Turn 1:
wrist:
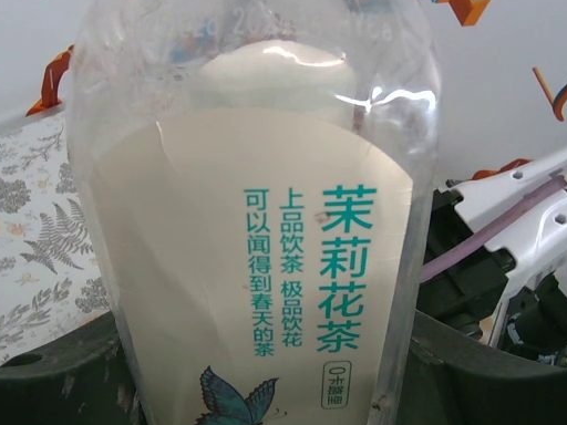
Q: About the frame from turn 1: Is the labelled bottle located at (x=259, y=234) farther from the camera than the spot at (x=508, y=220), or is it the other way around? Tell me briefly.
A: That would be the spot at (x=508, y=220).
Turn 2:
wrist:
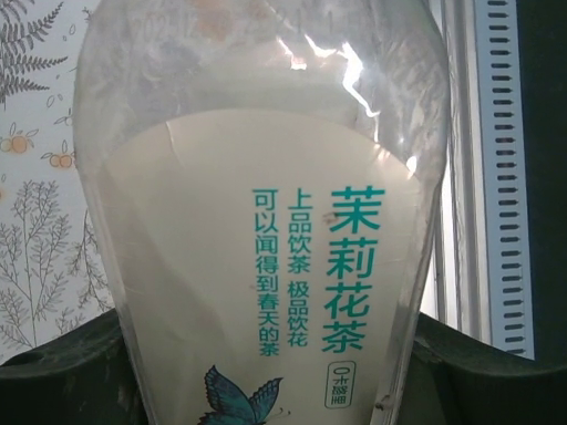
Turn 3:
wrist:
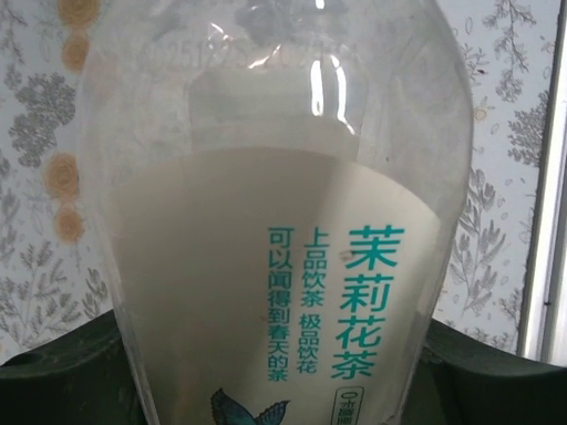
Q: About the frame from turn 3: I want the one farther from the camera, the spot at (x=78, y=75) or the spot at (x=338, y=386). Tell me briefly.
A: The spot at (x=78, y=75) is the farther one.
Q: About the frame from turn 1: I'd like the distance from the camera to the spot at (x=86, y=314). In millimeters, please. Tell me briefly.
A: It's roughly 455 millimetres from the lens.
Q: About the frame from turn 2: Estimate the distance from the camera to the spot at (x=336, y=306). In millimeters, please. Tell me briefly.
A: About 63 millimetres from the camera.
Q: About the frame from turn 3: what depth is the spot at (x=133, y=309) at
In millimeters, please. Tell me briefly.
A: Estimated at 68 millimetres.
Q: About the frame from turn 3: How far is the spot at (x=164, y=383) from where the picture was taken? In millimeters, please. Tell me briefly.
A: Depth: 71 millimetres.
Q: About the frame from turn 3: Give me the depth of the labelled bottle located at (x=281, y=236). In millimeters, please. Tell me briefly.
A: The depth is 57 millimetres.
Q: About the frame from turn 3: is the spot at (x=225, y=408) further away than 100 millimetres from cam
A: No
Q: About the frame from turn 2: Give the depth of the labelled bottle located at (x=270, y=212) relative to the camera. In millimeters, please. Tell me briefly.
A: About 57 millimetres from the camera.
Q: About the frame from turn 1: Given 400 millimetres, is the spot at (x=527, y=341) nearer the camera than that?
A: No
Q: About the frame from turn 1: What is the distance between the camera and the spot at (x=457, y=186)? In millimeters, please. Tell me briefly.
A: About 260 millimetres from the camera.
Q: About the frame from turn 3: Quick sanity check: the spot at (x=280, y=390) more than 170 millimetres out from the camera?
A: No
